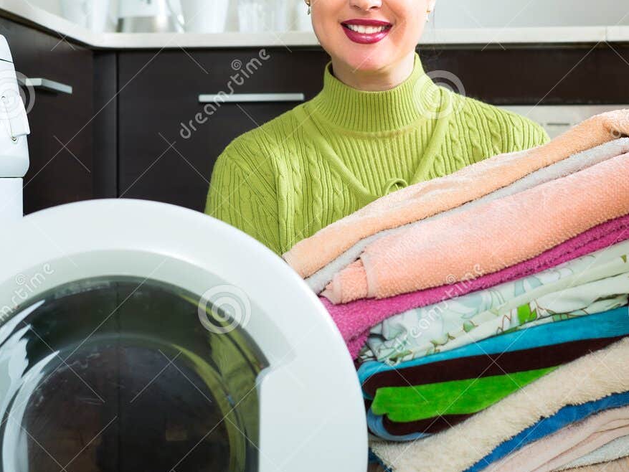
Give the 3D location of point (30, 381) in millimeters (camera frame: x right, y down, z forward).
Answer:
(-241, 123, 858)

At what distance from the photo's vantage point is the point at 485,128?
48.2 inches

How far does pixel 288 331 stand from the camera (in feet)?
2.46

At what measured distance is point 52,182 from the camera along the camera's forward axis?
1.73 m

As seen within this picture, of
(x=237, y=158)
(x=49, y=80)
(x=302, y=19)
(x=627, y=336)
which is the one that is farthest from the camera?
(x=302, y=19)

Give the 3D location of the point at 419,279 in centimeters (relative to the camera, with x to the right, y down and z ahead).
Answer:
(8, 3, 76)

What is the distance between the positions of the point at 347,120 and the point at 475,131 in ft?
0.52

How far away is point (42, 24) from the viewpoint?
1.63 m

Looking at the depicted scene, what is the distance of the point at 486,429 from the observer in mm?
750

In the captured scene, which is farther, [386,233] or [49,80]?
[49,80]

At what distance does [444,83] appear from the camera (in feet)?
6.37

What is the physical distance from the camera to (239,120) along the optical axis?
1.97 metres

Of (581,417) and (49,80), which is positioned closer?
(581,417)

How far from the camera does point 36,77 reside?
1614mm

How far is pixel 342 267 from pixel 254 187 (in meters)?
0.39

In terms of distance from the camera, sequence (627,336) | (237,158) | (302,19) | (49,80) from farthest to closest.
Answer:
(302,19) > (49,80) > (237,158) > (627,336)

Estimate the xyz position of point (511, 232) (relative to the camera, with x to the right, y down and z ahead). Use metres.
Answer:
(0.15, 0.00, 0.75)

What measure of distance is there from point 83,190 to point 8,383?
106 cm

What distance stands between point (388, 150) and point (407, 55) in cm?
12

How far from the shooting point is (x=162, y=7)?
7.60ft

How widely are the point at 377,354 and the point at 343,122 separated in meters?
0.49

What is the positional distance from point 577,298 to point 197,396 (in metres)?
0.32

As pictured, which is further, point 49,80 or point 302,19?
point 302,19
